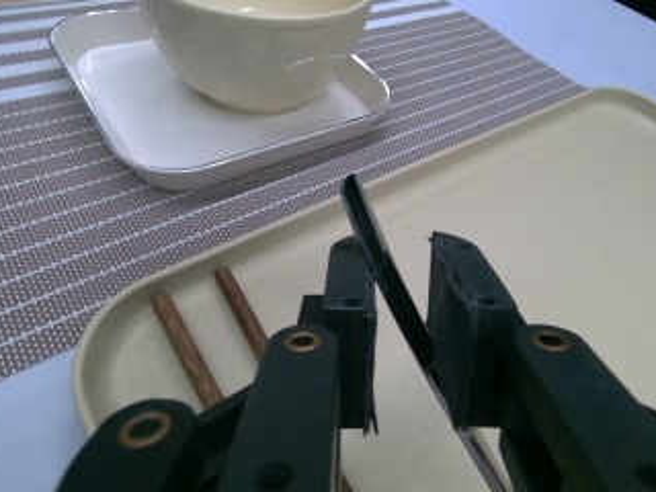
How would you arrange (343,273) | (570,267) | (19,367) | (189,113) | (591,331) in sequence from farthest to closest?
1. (189,113)
2. (570,267)
3. (591,331)
4. (19,367)
5. (343,273)

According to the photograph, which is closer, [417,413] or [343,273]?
[343,273]

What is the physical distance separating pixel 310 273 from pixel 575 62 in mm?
321

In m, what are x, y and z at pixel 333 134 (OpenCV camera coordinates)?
(0.003, -0.057, 0.229)

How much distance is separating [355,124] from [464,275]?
0.164 metres

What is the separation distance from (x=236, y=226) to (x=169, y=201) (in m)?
0.033

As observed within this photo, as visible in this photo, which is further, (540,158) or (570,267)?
(540,158)

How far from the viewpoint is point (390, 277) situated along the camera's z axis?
90 mm

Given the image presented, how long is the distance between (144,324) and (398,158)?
0.153m

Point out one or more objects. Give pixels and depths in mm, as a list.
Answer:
- cream bowl [259,52]: 197 mm

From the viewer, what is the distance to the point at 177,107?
245 mm

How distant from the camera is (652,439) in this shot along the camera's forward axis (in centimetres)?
4.9

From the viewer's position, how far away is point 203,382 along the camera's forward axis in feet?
0.475

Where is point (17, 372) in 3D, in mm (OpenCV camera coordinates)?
(-100, 41, 149)

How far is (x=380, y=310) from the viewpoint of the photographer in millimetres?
178

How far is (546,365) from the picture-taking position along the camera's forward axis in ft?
0.204

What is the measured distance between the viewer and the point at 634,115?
305mm

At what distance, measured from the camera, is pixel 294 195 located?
0.215 m
